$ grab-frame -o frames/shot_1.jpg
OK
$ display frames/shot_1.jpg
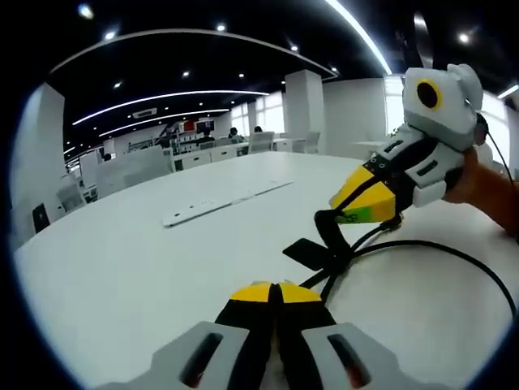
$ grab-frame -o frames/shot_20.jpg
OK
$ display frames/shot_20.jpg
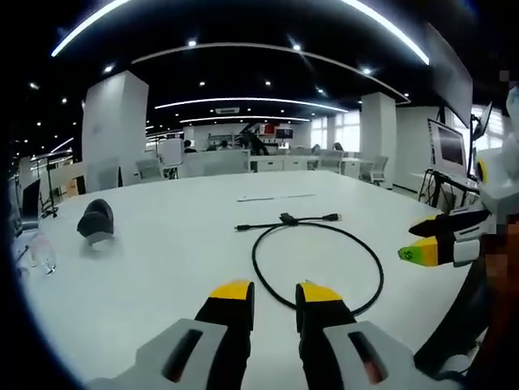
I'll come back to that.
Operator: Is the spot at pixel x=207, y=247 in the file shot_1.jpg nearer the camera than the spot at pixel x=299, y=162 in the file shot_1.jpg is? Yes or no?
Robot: yes
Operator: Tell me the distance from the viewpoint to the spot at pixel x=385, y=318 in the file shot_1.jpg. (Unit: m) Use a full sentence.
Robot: The camera sees the spot at pixel x=385, y=318 in the file shot_1.jpg at a depth of 0.08 m.
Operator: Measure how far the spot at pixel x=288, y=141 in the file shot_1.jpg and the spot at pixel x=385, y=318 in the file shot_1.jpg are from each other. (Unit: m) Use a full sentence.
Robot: Between the spot at pixel x=288, y=141 in the file shot_1.jpg and the spot at pixel x=385, y=318 in the file shot_1.jpg, the distance is 3.13 m.
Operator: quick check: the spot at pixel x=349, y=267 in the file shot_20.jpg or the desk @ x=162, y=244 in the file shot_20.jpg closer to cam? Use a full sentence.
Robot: Looking at the spot at pixel x=349, y=267 in the file shot_20.jpg and the desk @ x=162, y=244 in the file shot_20.jpg, the camera sits closer to the spot at pixel x=349, y=267 in the file shot_20.jpg.
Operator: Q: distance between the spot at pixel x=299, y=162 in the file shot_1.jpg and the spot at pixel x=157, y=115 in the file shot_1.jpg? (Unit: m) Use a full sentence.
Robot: The distance of the spot at pixel x=299, y=162 in the file shot_1.jpg from the spot at pixel x=157, y=115 in the file shot_1.jpg is about 6.46 m.
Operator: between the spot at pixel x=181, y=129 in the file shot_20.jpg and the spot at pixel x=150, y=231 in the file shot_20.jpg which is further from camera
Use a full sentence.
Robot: Looking at the spot at pixel x=181, y=129 in the file shot_20.jpg and the spot at pixel x=150, y=231 in the file shot_20.jpg, the one further back is the spot at pixel x=181, y=129 in the file shot_20.jpg.
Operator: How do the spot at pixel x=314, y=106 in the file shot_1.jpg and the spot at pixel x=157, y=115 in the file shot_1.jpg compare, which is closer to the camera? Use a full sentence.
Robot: Comparing how far the spot at pixel x=314, y=106 in the file shot_1.jpg and the spot at pixel x=157, y=115 in the file shot_1.jpg are from the camera, the nearer is the spot at pixel x=314, y=106 in the file shot_1.jpg.
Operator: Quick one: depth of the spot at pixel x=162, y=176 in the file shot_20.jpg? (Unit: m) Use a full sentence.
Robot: The spot at pixel x=162, y=176 in the file shot_20.jpg has a depth from the camera of 2.08 m.
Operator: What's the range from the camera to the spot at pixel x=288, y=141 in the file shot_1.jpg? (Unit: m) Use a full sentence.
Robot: The distance from the camera to the spot at pixel x=288, y=141 in the file shot_1.jpg is 2.98 m.
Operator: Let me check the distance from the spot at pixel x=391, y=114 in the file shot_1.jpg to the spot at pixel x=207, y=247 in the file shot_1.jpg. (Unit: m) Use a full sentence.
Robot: The distance from the spot at pixel x=391, y=114 in the file shot_1.jpg to the spot at pixel x=207, y=247 in the file shot_1.jpg is 5.01 m.
